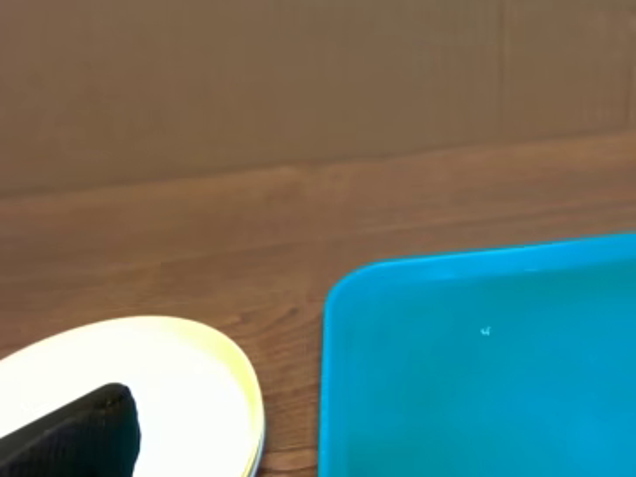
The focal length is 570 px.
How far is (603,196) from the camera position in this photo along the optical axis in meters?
0.469

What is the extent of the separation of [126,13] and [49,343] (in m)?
0.342

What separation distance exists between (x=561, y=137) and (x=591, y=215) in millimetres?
177

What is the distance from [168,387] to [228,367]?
38mm

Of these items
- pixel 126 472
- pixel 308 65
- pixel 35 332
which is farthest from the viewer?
pixel 308 65

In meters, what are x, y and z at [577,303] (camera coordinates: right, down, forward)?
(0.171, 0.043, 0.354)

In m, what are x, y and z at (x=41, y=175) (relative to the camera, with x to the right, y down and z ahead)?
(-0.289, -0.068, 0.654)

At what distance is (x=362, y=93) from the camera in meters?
0.591

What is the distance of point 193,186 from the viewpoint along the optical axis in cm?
60.9

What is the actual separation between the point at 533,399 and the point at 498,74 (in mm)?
388

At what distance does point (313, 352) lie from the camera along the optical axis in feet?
1.192

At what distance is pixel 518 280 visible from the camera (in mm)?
384

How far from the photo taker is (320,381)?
0.318m

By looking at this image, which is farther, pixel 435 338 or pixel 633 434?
pixel 435 338

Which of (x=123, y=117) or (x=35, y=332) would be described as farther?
(x=123, y=117)

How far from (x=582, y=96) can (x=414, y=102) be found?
0.186 meters

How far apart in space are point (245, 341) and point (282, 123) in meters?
0.296

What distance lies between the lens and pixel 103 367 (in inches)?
14.05

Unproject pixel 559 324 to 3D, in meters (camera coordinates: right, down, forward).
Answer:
(0.153, 0.055, 0.341)

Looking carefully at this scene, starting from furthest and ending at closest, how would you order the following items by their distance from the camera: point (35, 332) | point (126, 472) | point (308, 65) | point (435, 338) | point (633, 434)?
point (308, 65), point (35, 332), point (435, 338), point (633, 434), point (126, 472)

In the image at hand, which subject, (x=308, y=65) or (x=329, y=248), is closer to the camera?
(x=329, y=248)

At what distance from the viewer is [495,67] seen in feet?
1.866

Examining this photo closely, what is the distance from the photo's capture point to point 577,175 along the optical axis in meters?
0.508
